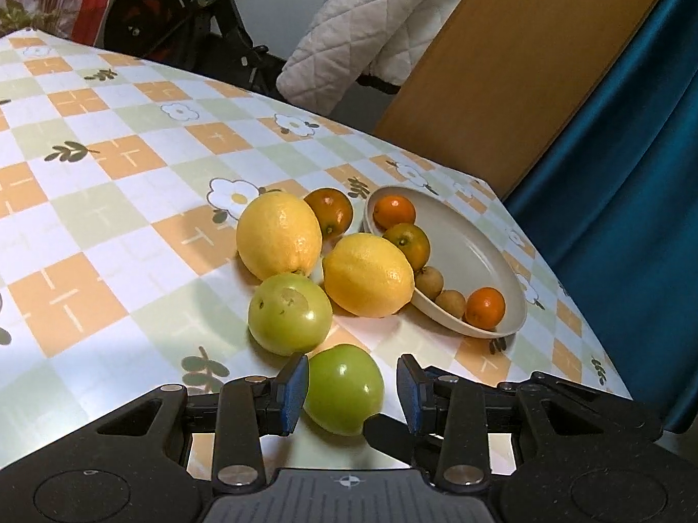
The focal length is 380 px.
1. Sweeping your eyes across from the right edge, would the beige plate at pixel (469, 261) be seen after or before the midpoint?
before
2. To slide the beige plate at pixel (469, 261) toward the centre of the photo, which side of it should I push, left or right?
right
